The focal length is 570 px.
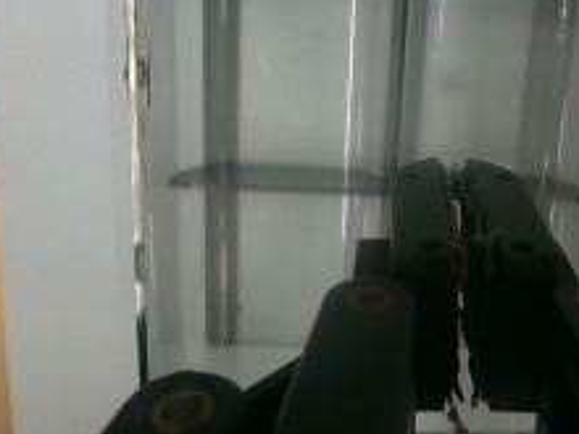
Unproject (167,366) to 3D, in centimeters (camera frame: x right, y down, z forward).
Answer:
(-3.9, 4.9, 20.1)

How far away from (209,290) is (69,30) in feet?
0.285

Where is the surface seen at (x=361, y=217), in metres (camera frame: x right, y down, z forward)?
(0.023, 0.000, 0.179)

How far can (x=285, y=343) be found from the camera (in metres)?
0.194

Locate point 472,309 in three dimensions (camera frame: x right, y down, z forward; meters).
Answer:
(0.026, 0.013, 0.078)

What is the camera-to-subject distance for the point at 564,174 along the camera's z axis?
16.8 centimetres

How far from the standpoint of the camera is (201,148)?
0.178m

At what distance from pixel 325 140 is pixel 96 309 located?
0.300 feet

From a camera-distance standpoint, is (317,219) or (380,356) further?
(317,219)

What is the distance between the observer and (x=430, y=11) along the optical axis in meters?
0.159

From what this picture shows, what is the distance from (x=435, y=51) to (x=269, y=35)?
0.159ft

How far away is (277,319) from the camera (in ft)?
0.631

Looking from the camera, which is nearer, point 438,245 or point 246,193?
point 438,245

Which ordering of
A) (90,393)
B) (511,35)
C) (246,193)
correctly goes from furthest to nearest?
(90,393)
(246,193)
(511,35)

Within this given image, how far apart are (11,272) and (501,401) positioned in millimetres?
166

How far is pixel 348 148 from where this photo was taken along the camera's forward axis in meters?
0.173

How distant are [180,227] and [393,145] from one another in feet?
0.231

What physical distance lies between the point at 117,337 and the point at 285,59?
10.6cm

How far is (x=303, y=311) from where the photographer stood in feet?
0.626

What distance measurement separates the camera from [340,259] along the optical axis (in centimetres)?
18.4

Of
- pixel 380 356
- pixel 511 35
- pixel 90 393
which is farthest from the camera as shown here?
pixel 90 393

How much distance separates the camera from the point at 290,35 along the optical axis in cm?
16.5

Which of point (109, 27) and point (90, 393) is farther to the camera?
point (90, 393)
